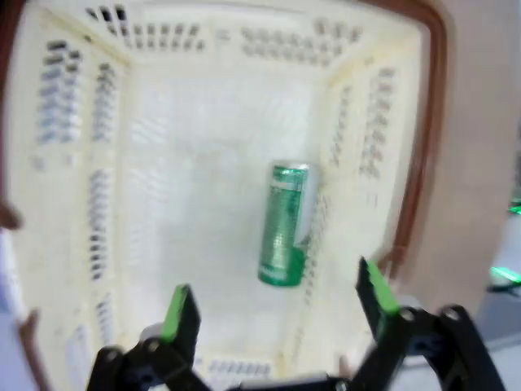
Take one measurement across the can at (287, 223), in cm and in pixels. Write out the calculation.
True size ≈ 4.9 cm
Edges: (264, 220), (310, 227)
Size in pixels = √((310 - 264)² + (227 - 220)²) = 47 px
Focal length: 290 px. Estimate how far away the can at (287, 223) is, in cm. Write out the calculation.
Distance = focal length · true size / size in pixels = 290 · 4.9 / 47 = 30.2 cm
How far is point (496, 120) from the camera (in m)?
0.328
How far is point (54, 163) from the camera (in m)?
0.187
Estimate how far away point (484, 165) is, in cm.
34.2
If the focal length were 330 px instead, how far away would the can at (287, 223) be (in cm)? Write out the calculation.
Distance = focal length · true size / size in pixels = 330 · 4.9 / 47 = 34.4 cm
